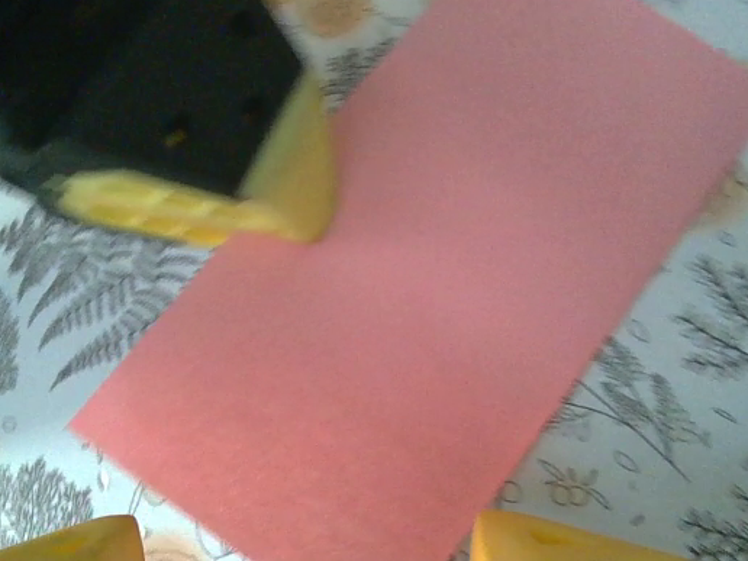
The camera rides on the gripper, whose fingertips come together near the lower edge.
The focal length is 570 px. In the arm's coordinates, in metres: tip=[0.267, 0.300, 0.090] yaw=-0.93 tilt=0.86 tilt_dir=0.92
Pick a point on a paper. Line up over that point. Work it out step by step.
Paper: pixel (441, 283)
Going straight down, the gripper lands at: (372, 543)
Error right in the image ≈ 0.024 m
Error up in the image ≈ 0.067 m
Image right, in the arm's axes = (cos(yaw), sin(yaw)) = (cos(-0.93), sin(-0.93)) = (0.598, -0.802)
Image up, in the arm's axes = (-sin(yaw), cos(yaw)) = (0.802, 0.598)
Move = error right * image right + error up * image up = 0.024 * (0.598, -0.802) + 0.067 * (0.802, 0.598) = (0.068, 0.021) m
New position = tip + move = (0.267, 0.300) + (0.068, 0.021) = (0.335, 0.321) m
Distance to move = sqrt(0.068^2 + 0.021^2) = 0.071 m
Lined up before the move (within 0.02 m)? 0.071 >= 0.02, so no
